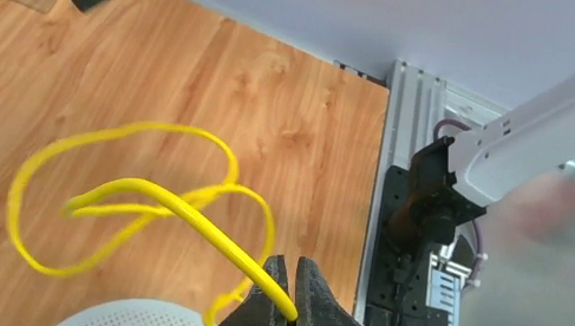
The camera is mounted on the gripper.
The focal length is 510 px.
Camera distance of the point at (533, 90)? The point at (533, 90) sits about 0.800 meters away.
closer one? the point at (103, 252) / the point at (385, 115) The closer one is the point at (103, 252).
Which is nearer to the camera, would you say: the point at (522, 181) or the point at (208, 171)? Closer: the point at (522, 181)
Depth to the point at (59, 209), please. The depth is 0.508 meters.
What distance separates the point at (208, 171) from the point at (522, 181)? About 0.331 meters apart.
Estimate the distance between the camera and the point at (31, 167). Its depth is about 0.506 meters.
